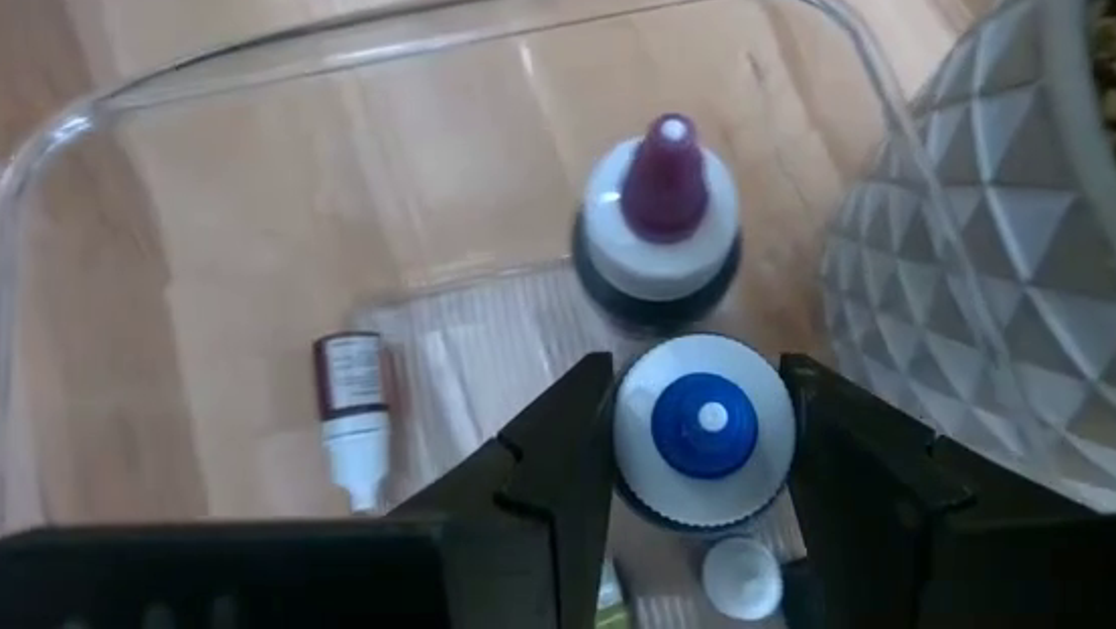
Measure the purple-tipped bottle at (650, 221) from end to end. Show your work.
Real span ≈ 3.5 cm
Opposite edges: (603, 158), (715, 307)
Span in the image = √((715 - 603)² + (307 - 158)²) = 186 px
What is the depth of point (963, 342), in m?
0.123
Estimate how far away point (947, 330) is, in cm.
12.6
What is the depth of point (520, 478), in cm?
6.5
